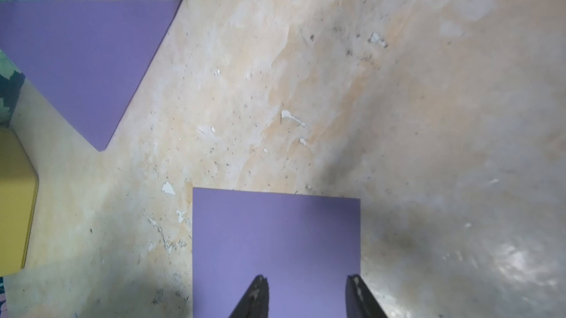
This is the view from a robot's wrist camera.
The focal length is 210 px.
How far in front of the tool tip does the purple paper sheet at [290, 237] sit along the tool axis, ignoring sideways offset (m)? The purple paper sheet at [290, 237] is 0.043 metres ahead.
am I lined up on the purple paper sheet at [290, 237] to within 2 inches yes
